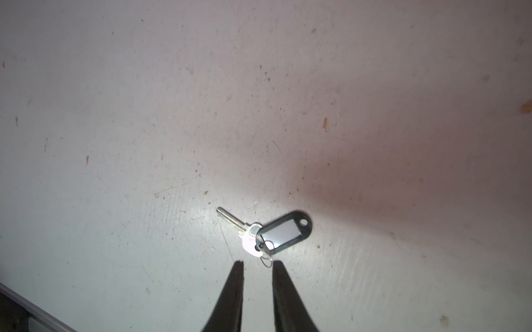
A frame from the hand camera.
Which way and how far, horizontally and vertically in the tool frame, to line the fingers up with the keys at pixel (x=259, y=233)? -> Right 0.1 cm, down 3.1 cm.
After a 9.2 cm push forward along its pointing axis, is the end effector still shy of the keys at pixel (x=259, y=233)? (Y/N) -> N.
